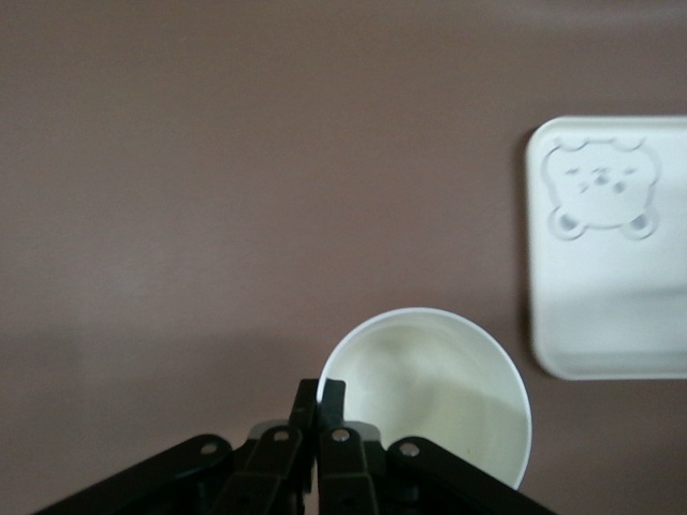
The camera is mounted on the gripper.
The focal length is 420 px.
Find the tray. Give the pixel, then the depth in millimetres. Not visible? Then just say "absent".

(612, 323), 351 mm

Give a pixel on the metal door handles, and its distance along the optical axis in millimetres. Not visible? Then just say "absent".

absent

In the actual world, the spot at (247, 32) is how far from the spot at (233, 43)? [millimetres]

~16 mm

